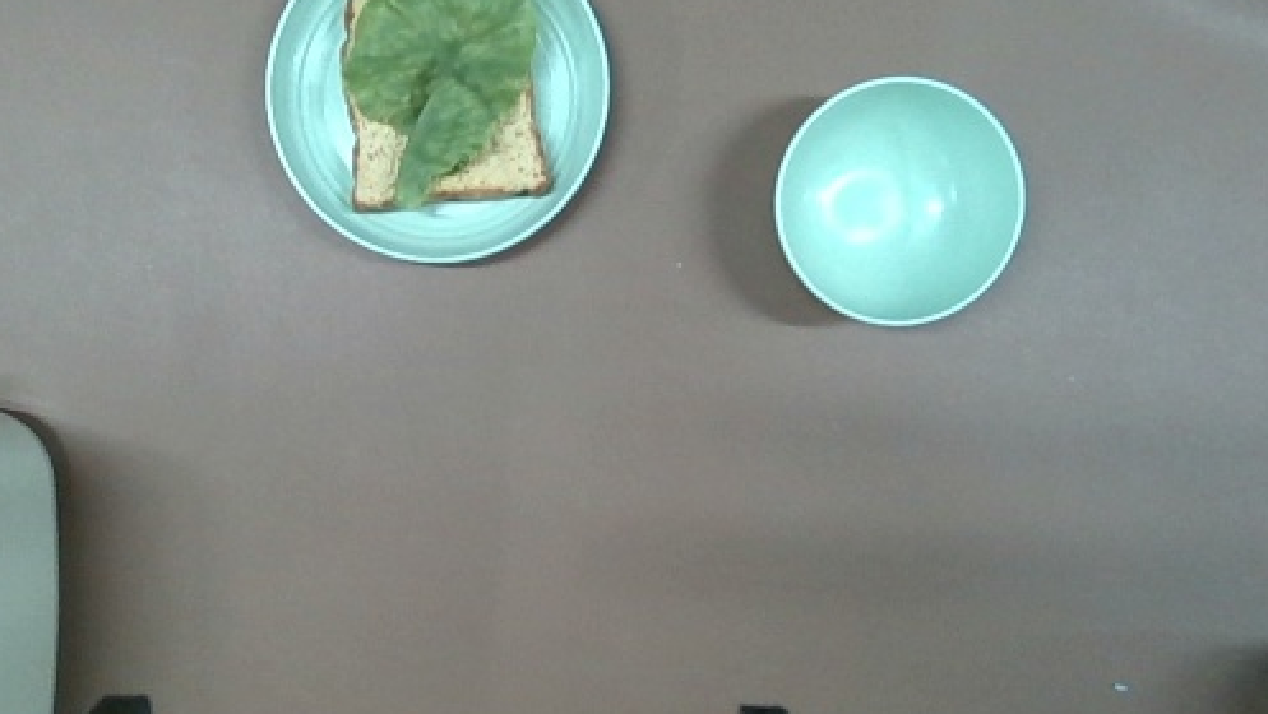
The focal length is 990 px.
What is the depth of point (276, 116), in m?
0.574
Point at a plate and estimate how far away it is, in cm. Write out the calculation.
Position in the image: (452, 233)
Opposite edges: (266, 87), (608, 87)
Span in pixels = 608 - 266 = 342 px
Real span ~ 19.9 cm
Distance = focal length * real span / span in pixels = 990 * 19.9 / 342 = 57.6 cm
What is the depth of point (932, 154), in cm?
56.5
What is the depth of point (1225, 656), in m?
0.598
